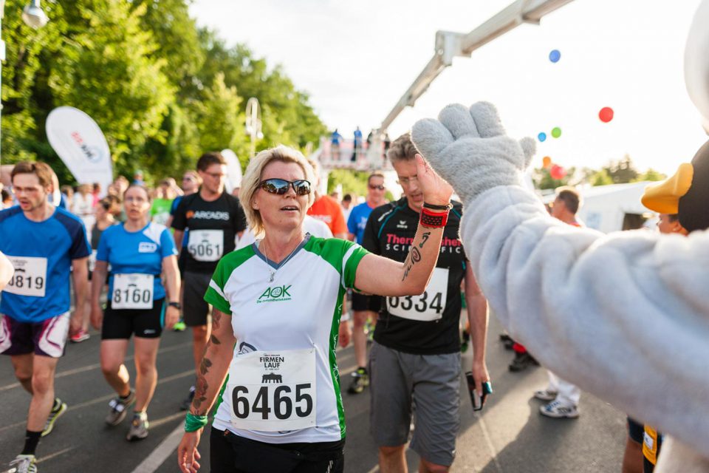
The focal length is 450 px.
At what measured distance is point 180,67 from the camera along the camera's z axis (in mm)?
34156

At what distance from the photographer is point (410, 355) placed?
273cm

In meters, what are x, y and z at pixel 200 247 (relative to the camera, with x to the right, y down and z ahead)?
(-1.62, 0.11, 4.79)

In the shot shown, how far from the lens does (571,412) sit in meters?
4.58

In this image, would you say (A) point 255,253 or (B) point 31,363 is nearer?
(A) point 255,253

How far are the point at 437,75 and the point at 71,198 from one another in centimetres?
1046

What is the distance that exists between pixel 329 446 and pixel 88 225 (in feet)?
35.1

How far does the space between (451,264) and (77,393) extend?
408cm

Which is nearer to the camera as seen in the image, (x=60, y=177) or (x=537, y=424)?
(x=537, y=424)

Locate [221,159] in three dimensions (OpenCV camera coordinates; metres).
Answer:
(-1.44, -0.84, 4.93)

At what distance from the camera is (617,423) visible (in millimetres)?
4496

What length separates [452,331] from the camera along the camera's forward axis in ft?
9.23

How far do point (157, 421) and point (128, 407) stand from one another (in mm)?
483

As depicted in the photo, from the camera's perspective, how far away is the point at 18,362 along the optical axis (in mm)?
3654

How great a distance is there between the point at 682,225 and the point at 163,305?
13.4 ft

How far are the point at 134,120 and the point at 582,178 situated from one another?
6998 centimetres

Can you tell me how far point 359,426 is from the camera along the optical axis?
409 cm

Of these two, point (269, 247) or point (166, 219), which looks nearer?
point (269, 247)

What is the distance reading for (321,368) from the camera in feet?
6.41

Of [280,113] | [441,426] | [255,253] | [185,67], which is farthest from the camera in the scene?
[280,113]

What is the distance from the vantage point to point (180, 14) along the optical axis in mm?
31125

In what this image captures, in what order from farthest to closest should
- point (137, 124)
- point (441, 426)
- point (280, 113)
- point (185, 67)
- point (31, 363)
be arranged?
point (280, 113)
point (185, 67)
point (137, 124)
point (31, 363)
point (441, 426)

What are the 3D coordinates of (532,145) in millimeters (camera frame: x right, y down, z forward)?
(399, -204, 1018)
